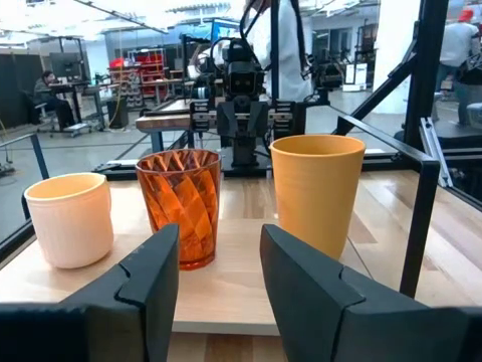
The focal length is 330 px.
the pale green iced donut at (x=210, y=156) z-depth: no pale green iced donut in view
